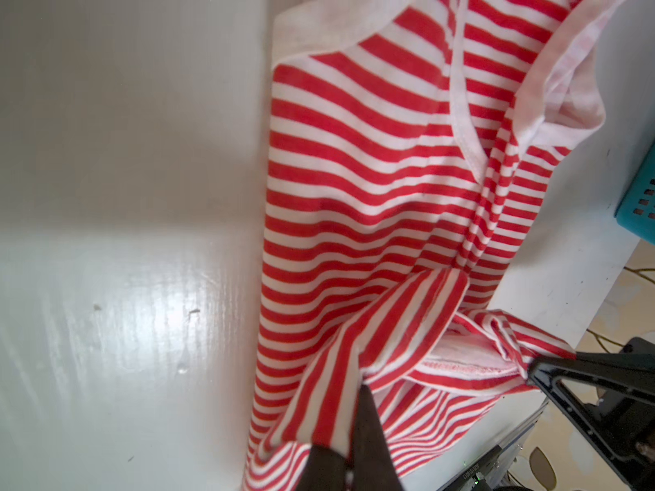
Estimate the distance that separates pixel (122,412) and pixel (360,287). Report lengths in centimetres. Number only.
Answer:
11.3
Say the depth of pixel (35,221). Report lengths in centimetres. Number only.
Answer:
8.5
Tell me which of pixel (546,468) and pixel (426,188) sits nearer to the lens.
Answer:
pixel (426,188)
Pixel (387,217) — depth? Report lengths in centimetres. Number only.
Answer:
12.8
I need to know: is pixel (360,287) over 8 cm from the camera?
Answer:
yep
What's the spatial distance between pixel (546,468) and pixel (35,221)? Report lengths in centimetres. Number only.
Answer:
96.2
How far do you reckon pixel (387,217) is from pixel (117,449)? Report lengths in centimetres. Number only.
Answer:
15.4
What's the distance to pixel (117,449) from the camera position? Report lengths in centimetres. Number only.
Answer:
12.8
